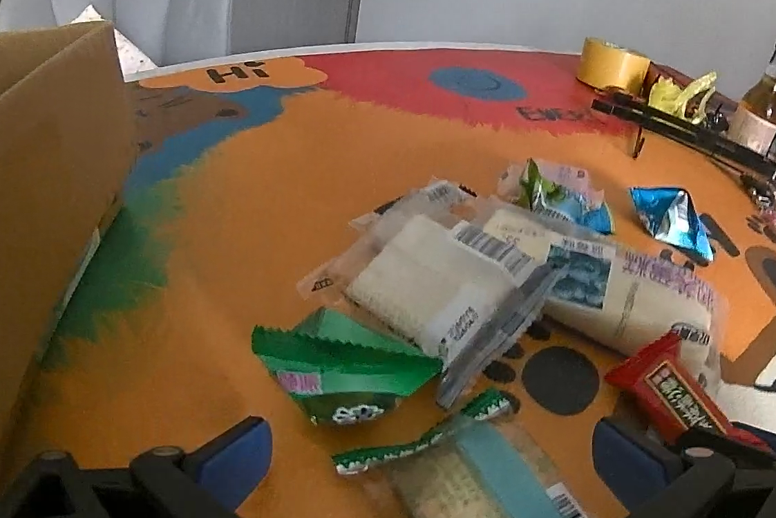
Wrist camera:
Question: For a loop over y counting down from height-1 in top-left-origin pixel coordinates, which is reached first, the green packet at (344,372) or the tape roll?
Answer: the green packet

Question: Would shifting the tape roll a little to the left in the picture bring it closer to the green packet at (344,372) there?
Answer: yes

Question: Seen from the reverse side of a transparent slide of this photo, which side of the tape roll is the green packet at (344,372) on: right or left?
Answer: right

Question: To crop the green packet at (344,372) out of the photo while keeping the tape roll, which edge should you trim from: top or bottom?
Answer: bottom

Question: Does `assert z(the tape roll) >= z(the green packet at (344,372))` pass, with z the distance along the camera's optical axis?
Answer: yes

